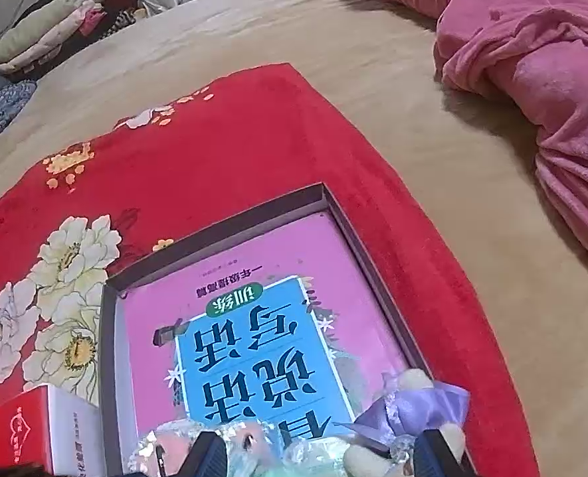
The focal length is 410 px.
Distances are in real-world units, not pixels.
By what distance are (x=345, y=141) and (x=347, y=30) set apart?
438mm

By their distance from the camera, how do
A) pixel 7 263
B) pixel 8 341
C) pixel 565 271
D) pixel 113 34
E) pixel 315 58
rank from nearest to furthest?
pixel 565 271, pixel 8 341, pixel 7 263, pixel 315 58, pixel 113 34

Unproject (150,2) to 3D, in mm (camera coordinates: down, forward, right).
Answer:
(-1384, 1939, -808)

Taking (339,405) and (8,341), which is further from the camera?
(8,341)

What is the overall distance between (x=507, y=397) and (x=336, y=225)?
0.659ft

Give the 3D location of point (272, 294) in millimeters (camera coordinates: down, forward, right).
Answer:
(45, 326, -18)

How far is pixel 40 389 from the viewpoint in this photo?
22.8 centimetres

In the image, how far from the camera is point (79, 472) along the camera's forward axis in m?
0.21

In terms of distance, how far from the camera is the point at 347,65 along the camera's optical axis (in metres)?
0.62

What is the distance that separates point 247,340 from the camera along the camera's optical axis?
302 millimetres

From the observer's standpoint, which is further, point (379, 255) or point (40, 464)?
point (379, 255)

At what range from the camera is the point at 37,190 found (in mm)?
578

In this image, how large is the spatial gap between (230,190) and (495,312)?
29.5 cm

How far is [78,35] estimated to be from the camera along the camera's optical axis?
1506 millimetres

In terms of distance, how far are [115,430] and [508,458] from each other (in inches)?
10.95

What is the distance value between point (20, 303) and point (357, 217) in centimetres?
42.2

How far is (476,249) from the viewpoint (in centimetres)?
31.6

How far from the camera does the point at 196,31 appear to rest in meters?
1.04

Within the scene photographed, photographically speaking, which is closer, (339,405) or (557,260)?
(339,405)

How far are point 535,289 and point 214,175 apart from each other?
355 millimetres

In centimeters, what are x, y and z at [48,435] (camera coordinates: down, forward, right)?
(11.5, 20.5, -16.2)

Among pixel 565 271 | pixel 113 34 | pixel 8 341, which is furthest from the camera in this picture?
pixel 113 34

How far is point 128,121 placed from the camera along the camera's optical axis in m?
0.63
